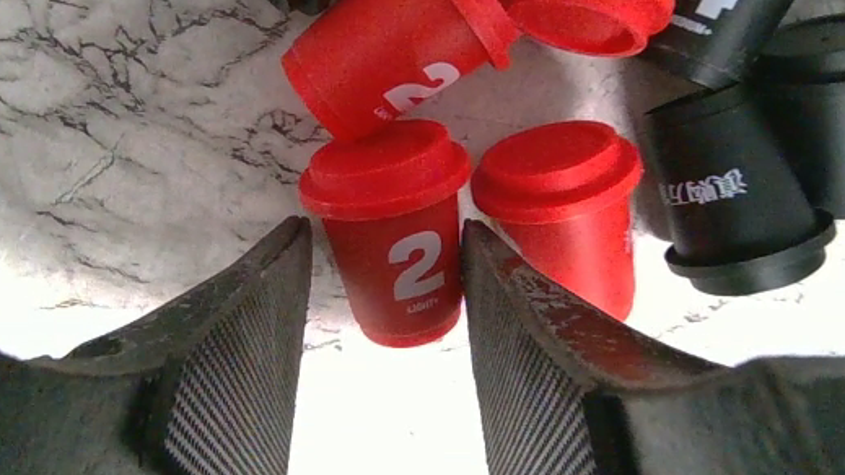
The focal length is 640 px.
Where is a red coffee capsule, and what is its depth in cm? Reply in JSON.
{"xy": [383, 189], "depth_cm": 12.1}
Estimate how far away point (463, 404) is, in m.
0.165
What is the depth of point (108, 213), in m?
0.146
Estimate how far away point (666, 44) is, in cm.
13.8
